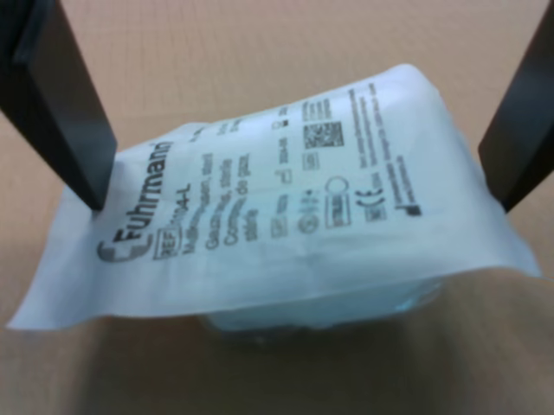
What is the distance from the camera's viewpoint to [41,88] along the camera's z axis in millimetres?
86

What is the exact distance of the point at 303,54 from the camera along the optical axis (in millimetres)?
230

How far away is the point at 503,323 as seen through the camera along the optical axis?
12.3 centimetres

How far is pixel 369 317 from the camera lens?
0.123 m

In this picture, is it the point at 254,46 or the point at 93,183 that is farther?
the point at 254,46

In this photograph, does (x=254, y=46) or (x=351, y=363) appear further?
(x=254, y=46)

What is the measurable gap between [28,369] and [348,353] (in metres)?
0.067

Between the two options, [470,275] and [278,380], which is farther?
[470,275]

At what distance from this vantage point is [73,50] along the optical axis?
10.0cm

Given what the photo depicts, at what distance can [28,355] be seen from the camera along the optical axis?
114mm

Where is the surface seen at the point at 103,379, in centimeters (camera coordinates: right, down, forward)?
(-3.6, 3.5, 11.0)

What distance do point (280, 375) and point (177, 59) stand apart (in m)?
0.154

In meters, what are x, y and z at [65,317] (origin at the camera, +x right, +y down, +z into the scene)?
(-0.044, 0.023, 0.111)

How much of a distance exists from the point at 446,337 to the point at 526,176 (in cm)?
4.1

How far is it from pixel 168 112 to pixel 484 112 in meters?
0.114

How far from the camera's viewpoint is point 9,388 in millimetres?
108

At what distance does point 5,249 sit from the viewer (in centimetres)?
13.7

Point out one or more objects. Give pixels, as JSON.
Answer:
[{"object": "cotton packet", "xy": [286, 207]}]
